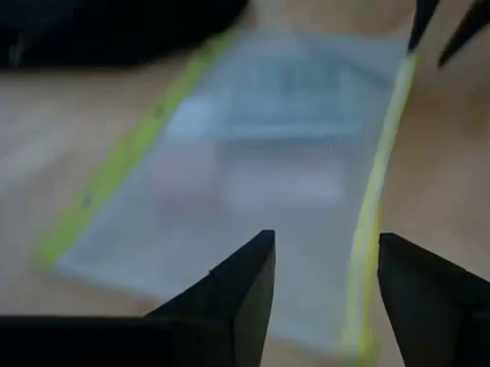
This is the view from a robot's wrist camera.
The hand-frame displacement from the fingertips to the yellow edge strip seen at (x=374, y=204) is 0.06 meters right, 0.05 meters down and 0.16 meters forward.
